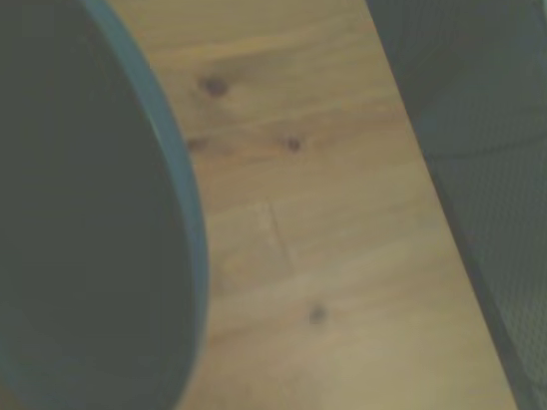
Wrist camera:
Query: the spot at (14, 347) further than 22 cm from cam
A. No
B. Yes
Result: B
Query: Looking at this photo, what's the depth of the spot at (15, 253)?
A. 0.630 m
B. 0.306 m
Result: B
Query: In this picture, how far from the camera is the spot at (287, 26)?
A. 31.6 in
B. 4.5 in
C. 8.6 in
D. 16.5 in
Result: D
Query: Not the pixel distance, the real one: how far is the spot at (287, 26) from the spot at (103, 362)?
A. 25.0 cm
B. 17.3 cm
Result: A
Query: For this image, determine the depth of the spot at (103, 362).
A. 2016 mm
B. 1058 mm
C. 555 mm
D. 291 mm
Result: D
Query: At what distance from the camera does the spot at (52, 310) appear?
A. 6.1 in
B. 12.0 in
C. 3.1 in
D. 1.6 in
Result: B
